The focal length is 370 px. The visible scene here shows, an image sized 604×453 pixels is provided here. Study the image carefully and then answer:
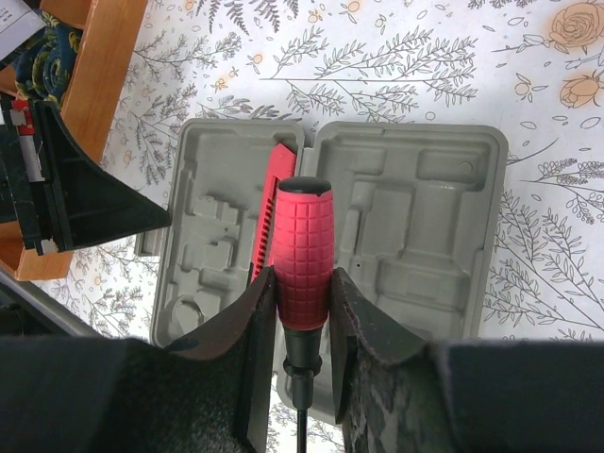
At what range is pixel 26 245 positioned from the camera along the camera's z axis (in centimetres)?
22.7

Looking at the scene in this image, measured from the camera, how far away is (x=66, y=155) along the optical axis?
24.9 cm

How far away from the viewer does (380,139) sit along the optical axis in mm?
248

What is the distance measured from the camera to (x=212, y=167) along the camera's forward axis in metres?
0.322

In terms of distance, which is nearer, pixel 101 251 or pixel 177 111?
pixel 177 111

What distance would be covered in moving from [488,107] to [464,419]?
0.806ft

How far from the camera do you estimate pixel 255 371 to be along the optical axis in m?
0.083

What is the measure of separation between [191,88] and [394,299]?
26.4cm

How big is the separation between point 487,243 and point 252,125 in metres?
0.186

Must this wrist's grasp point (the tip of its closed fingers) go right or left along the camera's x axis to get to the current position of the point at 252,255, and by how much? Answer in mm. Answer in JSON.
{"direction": "left", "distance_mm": 40}

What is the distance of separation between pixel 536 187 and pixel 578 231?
0.034 m

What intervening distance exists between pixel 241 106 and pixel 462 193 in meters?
0.198

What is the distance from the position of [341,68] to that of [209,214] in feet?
0.503

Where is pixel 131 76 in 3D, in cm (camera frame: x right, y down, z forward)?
(-18.1, -16.0, 38.2)

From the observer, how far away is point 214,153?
32.3 cm

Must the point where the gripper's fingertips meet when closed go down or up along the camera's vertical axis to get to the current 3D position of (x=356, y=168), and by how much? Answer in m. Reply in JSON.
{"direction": "up", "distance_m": 0.063}

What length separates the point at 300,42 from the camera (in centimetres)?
29.5

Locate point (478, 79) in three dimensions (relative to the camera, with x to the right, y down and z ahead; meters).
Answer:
(0.112, -0.098, 0.237)

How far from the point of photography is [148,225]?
0.983ft

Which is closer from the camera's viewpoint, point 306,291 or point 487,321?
point 306,291

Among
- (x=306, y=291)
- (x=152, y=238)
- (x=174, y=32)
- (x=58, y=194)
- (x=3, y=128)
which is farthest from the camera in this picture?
(x=174, y=32)

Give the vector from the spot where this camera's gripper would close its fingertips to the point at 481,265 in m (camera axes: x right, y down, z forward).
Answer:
(0.101, 0.001, 0.059)

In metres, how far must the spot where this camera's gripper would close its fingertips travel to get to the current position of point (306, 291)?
0.019

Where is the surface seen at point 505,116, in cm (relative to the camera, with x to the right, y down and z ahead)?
(12.5, -7.1, 22.9)

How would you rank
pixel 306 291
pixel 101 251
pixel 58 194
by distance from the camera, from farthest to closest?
1. pixel 101 251
2. pixel 58 194
3. pixel 306 291

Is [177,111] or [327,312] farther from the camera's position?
[177,111]

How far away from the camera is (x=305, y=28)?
0.294m
